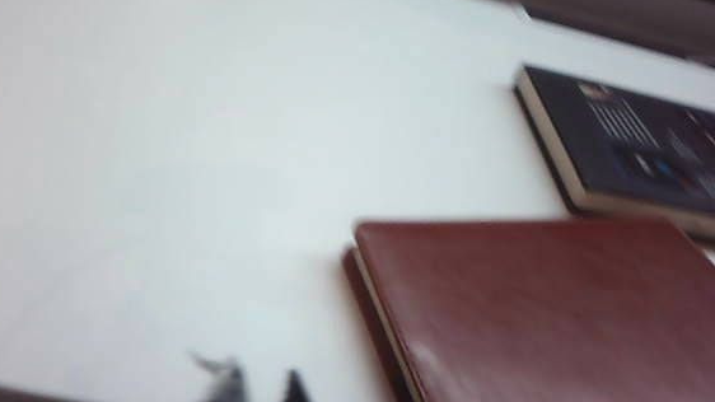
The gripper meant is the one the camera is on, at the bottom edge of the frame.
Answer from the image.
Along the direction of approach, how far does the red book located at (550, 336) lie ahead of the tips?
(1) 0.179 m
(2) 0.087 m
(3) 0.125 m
(3) 0.125 m

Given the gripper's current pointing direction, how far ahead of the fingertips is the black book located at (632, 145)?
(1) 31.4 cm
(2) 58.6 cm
(1) 31.4 cm

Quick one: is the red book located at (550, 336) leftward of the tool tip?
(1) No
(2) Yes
(1) No

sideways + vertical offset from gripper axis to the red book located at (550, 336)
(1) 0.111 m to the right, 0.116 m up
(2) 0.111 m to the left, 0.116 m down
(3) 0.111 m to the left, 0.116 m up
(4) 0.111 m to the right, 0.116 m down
(4) 0.111 m to the right, 0.116 m down

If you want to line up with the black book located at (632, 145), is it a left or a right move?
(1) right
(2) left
(1) right

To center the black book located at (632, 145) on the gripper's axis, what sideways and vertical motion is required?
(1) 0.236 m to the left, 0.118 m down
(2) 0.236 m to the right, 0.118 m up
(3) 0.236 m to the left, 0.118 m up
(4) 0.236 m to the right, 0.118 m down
(4) 0.236 m to the right, 0.118 m down

